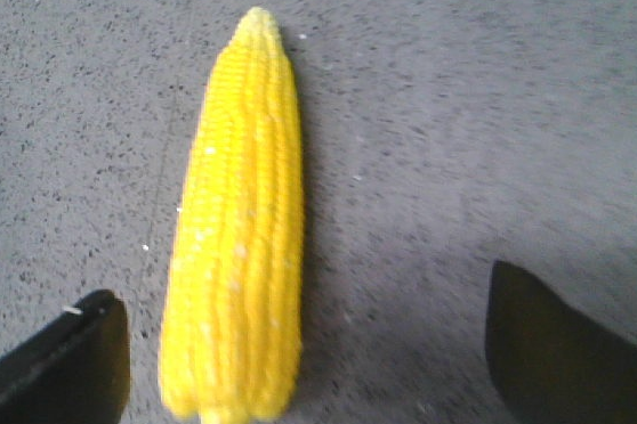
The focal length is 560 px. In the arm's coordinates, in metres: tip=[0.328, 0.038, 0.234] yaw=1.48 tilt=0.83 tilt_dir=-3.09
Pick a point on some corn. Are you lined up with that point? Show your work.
Corn: at (231, 334)
Going straight down, the gripper lands at: (360, 386)
Gap right in the picture ≈ -0.039 m
Gap up in the picture ≈ 0.013 m
Picture right, in the arm's axes = (cos(yaw), sin(yaw)) = (cos(1.48), sin(1.48)) = (0.091, 0.996)
Picture up, in the arm's axes = (-sin(yaw), cos(yaw)) = (-0.996, 0.091)
Move = gap right · picture right + gap up · picture up = -0.039 · (0.091, 0.996) + 0.013 · (-0.996, 0.091) = (-0.016, -0.038) m
Target = tip + move = (0.328, 0.038) + (-0.016, -0.038) = (0.312, 0.000) m
Distance to move = √((-0.016)² + (-0.038)²) = 0.041 m
Lined up (within 0.02 m)? 0.041 ≥ 0.02, so no
